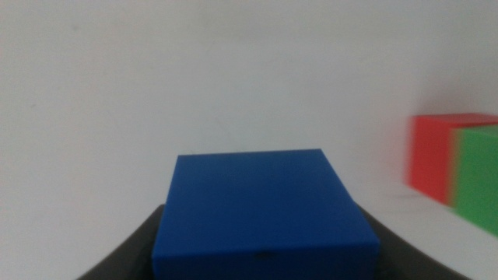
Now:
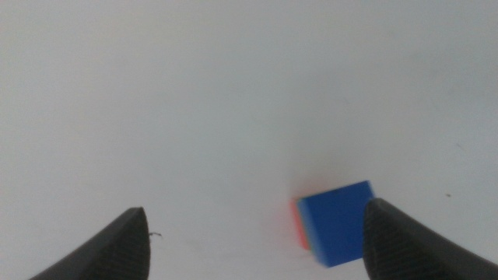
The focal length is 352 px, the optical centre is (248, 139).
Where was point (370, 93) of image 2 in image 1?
out of view
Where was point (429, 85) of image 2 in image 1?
out of view
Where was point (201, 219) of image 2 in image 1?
[277, 121]
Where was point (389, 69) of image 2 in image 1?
out of view
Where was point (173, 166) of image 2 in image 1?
[240, 21]
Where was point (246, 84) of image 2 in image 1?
out of view
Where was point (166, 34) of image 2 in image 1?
out of view
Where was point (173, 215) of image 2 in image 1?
[231, 107]
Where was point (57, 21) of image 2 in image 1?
out of view
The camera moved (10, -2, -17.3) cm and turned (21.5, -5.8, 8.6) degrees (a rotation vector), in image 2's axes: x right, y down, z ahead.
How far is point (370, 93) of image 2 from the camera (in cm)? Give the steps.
Match in image 1: out of view, so can't triangulate
Estimated depth: about 42.2 cm
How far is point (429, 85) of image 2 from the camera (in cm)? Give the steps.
Match in image 1: out of view, so can't triangulate
Estimated depth: about 42.3 cm
